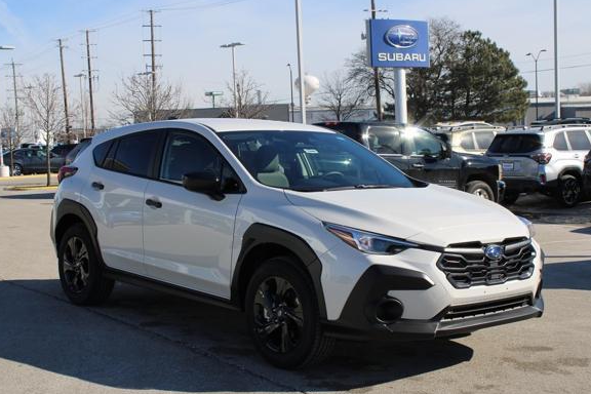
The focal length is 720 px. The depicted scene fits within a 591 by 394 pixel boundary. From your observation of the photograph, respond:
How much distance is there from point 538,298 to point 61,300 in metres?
4.77

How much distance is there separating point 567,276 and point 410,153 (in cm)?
529

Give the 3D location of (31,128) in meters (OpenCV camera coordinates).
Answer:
(-20.07, -5.18, 54.98)

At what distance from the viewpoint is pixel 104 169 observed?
22.7 ft

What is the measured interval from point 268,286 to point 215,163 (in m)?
1.19

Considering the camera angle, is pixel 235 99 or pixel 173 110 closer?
pixel 173 110

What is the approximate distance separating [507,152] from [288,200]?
1215cm

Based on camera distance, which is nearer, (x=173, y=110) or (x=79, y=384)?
(x=79, y=384)

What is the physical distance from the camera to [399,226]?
15.1 feet

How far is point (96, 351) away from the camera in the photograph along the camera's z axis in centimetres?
563

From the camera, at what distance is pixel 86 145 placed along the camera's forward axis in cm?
768

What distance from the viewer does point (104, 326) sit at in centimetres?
638

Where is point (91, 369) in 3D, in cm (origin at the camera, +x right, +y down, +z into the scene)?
(-146, 124, 520)

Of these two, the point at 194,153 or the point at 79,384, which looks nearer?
the point at 79,384

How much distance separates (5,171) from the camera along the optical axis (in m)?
38.0

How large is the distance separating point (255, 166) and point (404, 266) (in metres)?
1.63

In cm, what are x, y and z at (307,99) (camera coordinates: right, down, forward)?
(84, -694, 5109)

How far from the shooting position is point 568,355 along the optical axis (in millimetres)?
5460

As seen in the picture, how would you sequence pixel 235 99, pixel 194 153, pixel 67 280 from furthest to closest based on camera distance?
pixel 235 99 > pixel 67 280 > pixel 194 153

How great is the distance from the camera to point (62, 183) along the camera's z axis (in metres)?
7.47

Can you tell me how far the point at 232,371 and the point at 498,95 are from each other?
60874 mm

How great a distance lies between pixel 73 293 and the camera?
7.19 meters

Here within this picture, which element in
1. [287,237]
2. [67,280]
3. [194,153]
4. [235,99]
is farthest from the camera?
[235,99]
